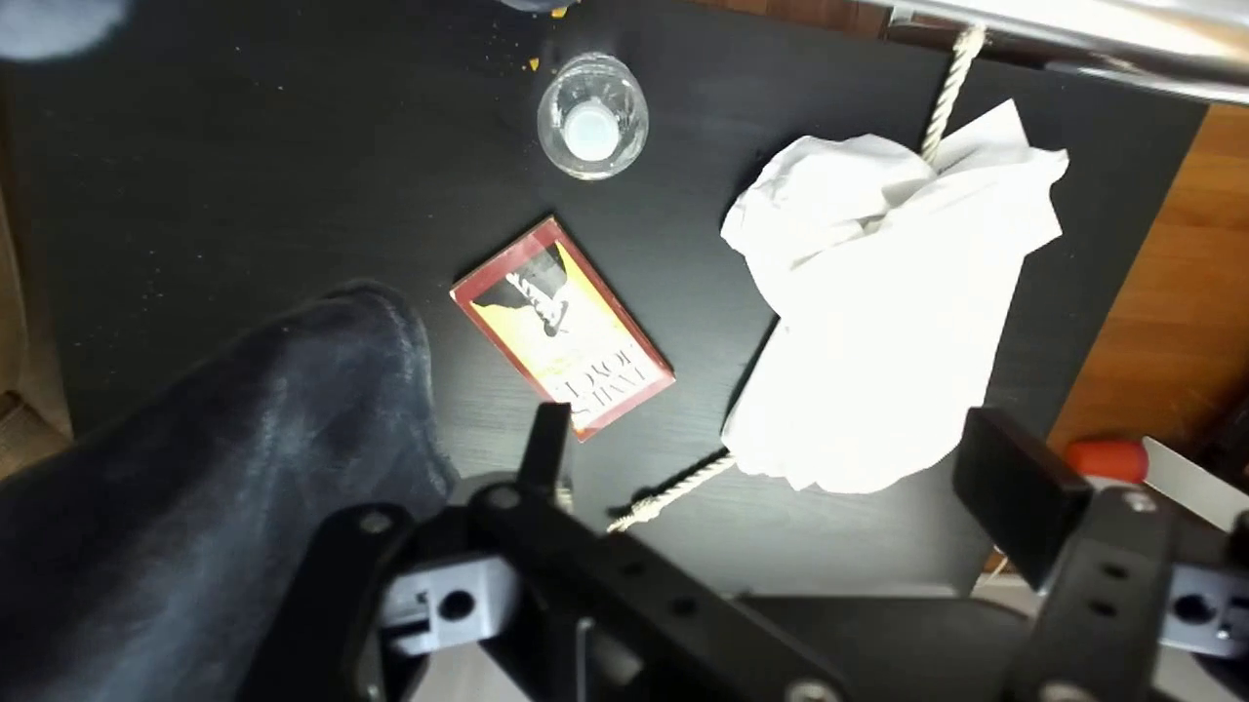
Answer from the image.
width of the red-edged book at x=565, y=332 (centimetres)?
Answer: 11
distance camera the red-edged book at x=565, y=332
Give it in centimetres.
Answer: 64
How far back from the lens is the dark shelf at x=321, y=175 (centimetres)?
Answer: 58
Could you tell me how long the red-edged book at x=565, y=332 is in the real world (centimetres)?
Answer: 19
